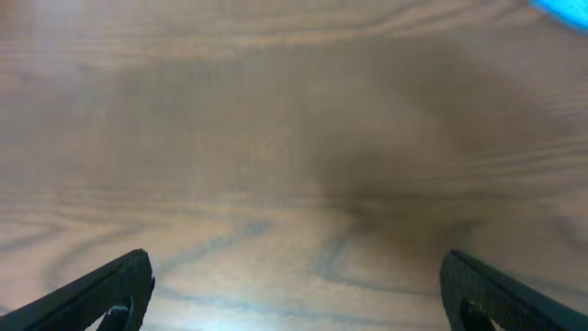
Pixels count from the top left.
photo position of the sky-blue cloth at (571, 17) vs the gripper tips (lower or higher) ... Higher
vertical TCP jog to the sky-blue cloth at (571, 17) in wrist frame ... Up 8cm
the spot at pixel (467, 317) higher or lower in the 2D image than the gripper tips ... Lower
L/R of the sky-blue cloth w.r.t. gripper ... Right
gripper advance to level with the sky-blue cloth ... 22cm
